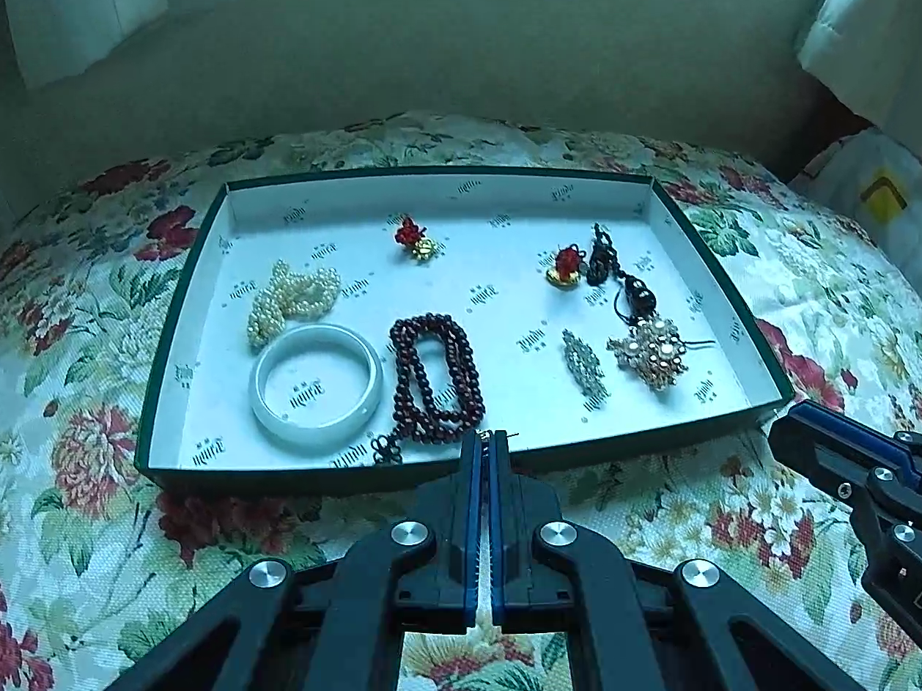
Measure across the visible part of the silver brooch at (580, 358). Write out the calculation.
True span ≈ 4.2 cm
Endpoints: (566, 330), (600, 398)
Span in pixels = √((600 − 566)² + (398 − 330)²) = 76 px
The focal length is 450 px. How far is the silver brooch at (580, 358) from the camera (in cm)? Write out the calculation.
Distance from the camera = focal length × true span ÷ span in pixels = 450 × 4.2 ÷ 76 = 24.9 cm
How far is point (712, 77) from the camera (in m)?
0.52
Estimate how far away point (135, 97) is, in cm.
34.4
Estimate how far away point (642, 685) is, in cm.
4.3
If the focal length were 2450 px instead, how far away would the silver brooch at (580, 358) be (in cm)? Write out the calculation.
Distance from the camera = focal length × true span ÷ span in pixels = 2450 × 4.2 ÷ 76 = 135.4 cm
